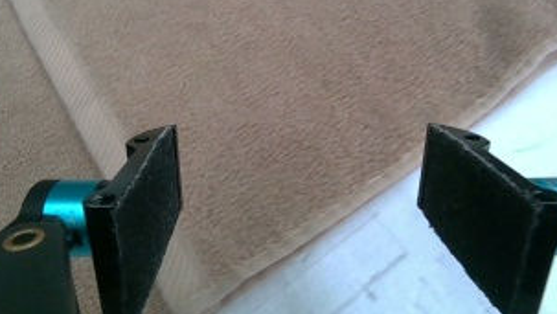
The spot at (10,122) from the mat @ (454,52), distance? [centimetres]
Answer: Around 23.5 cm.
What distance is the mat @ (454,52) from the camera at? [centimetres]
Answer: About 21.9 cm from the camera.
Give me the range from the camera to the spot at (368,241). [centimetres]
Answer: 17.2 cm from the camera.
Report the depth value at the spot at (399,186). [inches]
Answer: It's about 7.2 in away.
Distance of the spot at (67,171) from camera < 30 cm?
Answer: yep
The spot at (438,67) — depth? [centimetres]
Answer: Approximately 21.4 cm.
